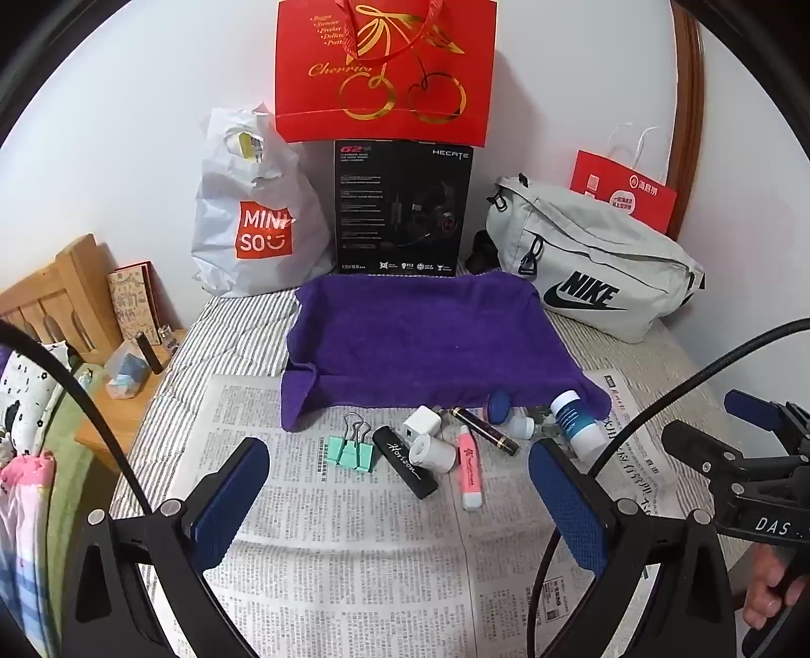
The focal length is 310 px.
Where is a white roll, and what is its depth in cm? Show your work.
Position in the image: (429, 453)
Edges: (411, 445), (454, 464)
Size in the image = sqrt((454 - 411)^2 + (464 - 445)^2) = 47 px
Physical size: about 4.1 cm
Distance = focal length * physical size / size in the image = 310 * 4.1 / 47 = 27.0 cm
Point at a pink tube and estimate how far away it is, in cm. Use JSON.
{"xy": [468, 451], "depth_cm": 27.8}
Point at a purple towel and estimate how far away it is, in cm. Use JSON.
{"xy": [367, 341], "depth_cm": 39.5}
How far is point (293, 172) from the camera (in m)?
0.348
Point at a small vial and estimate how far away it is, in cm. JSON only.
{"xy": [575, 421], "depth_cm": 28.3}
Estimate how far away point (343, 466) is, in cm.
27.2
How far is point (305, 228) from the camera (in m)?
0.413
